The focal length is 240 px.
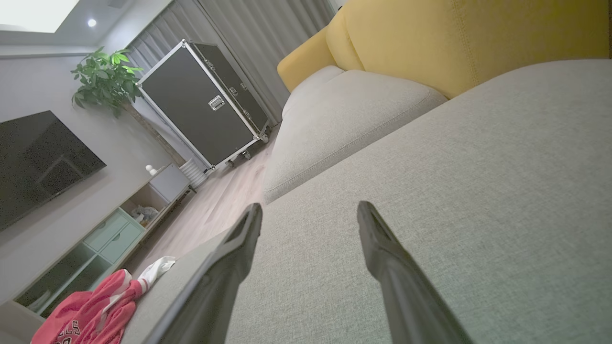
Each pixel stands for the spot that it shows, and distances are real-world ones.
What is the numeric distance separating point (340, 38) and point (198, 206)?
79.48 inches

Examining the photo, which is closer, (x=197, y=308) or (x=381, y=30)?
(x=197, y=308)

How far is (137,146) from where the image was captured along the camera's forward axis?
3.042 m

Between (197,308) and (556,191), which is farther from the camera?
(556,191)

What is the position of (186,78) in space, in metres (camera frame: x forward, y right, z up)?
(2.369, -1.222, 1.146)

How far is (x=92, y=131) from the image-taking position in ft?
8.478

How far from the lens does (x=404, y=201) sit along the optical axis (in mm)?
254

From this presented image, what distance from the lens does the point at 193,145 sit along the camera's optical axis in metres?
2.716

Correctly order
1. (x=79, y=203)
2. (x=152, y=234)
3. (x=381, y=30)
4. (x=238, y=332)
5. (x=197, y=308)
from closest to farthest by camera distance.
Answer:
(x=197, y=308) → (x=238, y=332) → (x=381, y=30) → (x=79, y=203) → (x=152, y=234)

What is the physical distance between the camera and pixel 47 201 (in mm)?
1847

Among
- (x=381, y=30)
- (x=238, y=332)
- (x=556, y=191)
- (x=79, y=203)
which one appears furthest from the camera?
(x=79, y=203)

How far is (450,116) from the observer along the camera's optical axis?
0.350 meters

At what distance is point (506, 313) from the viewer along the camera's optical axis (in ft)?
0.457

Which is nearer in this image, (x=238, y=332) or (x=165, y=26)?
(x=238, y=332)

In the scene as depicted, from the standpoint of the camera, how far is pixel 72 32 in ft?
8.807

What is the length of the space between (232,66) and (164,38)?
98.7 centimetres

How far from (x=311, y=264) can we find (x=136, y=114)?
362.8 centimetres

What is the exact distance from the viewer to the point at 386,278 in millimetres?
74

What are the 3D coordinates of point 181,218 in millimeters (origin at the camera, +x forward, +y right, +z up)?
(2491, -1322, -294)

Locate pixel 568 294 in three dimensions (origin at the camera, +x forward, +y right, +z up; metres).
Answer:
(0.128, 0.153, -0.060)

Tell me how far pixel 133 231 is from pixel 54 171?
858 mm

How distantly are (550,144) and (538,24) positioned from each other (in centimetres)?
41.6

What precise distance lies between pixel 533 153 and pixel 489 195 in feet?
0.209
